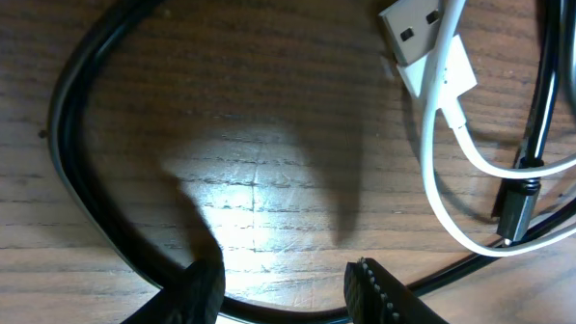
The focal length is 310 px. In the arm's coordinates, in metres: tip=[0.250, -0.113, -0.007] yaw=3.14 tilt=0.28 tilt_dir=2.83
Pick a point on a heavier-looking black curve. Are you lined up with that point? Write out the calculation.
Heavier-looking black curve: pixel (153, 266)
Going straight down, the gripper lands at: (277, 259)
Gap right in the image ≈ -0.037 m
Gap up in the image ≈ 0.008 m, after correcting for the viewing angle (in raw pixels, the point is below the landing spot)
Image right, in the arm's axes = (cos(yaw), sin(yaw)) = (cos(3.14), sin(3.14)) = (-1.000, 0.002)
Image up, in the arm's axes = (-sin(yaw), cos(yaw)) = (-0.002, -1.000)
Move = gap right × image right + gap up × image up = -0.037 × (-1.000, 0.002) + 0.008 × (-0.002, -1.000) = (0.037, -0.008) m
New position = tip + move = (0.250, -0.113) + (0.037, -0.008) = (0.287, -0.121) m
Distance to move = √(0.037² + (-0.008)²) = 0.038 m
Lined up (within 0.02 m)? 0.038 ≥ 0.02, so no
